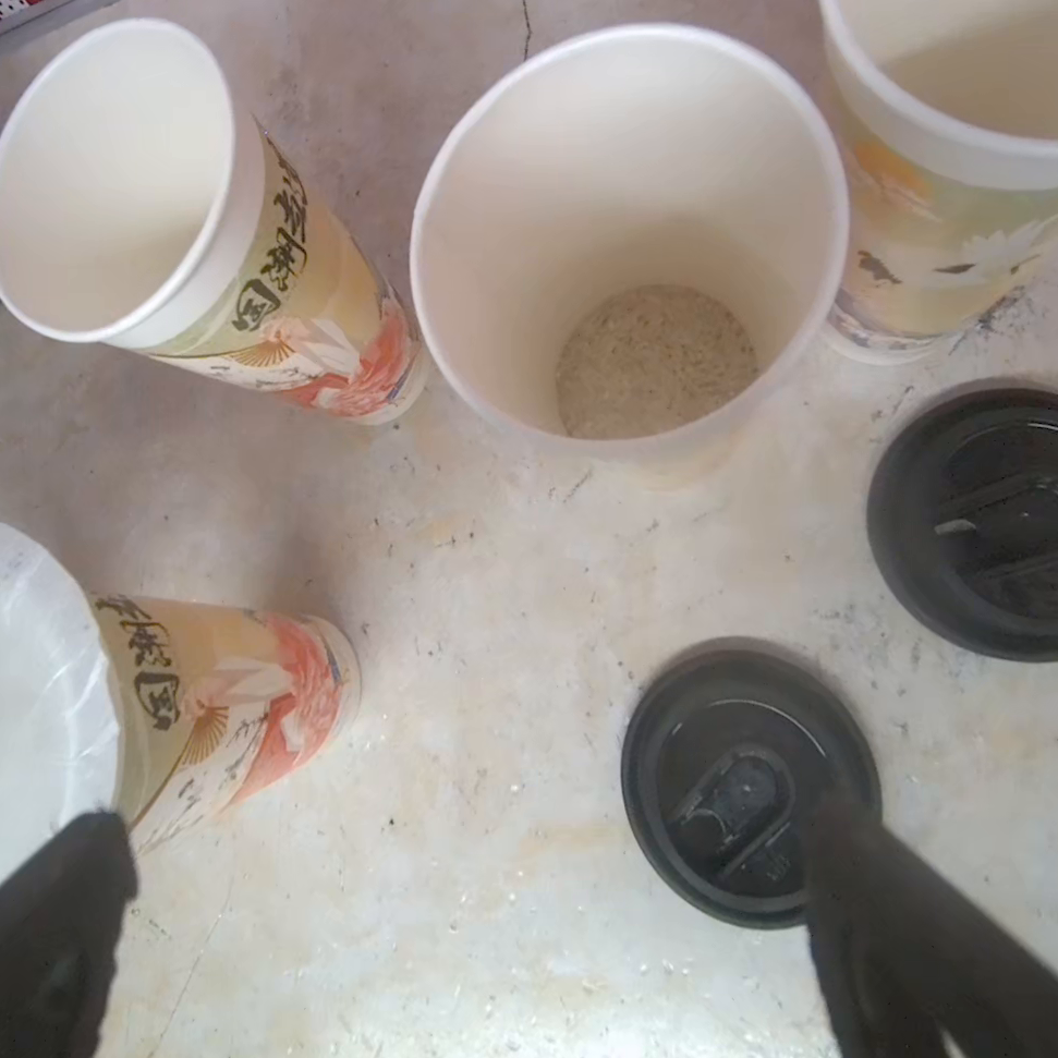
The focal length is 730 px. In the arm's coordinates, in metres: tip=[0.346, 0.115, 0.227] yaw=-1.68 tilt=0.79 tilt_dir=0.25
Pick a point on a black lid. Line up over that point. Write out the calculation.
Black lid: at (752, 786)
Going straight down, the gripper lands at: (639, 737)
Gap right in the image ≈ 0.040 m
Gap up in the image ≈ -0.014 m
Image right, in the arm's axes = (cos(yaw), sin(yaw)) = (cos(-1.68), sin(-1.68)) = (-0.109, -0.994)
Image up, in the arm's axes = (-sin(yaw), cos(yaw)) = (0.994, -0.109)
Move = gap right × image right + gap up × image up = 0.040 × (-0.109, -0.994) + (-0.014) × (0.994, -0.109) = (-0.018, -0.038) m
New position = tip + move = (0.346, 0.115) + (-0.018, -0.038) = (0.328, 0.077) m
Length of the move = √((-0.018)² + (-0.038)²) = 0.042 m
Lined up before moving (within 0.02 m)? 0.042 ≥ 0.02, so no
